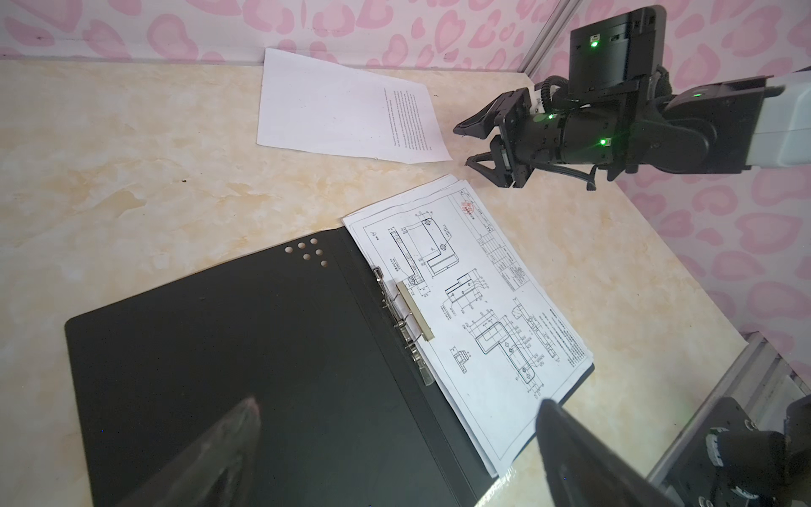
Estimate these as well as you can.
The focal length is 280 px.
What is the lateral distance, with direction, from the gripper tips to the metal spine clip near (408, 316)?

Right: 1.7 cm.

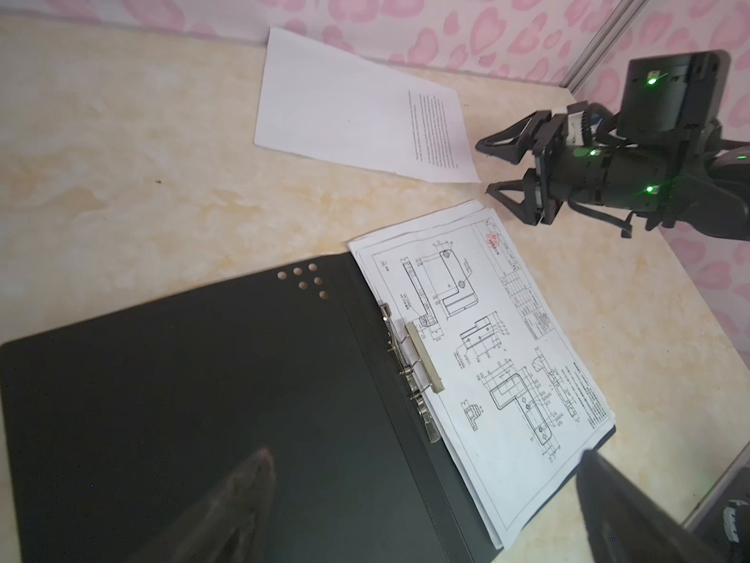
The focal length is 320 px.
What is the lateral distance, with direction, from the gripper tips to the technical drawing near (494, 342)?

Right: 8.6 cm.

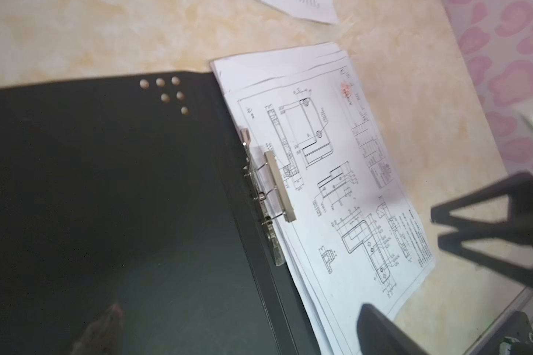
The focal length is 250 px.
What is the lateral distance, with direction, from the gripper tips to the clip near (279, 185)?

Right: 4.2 cm.

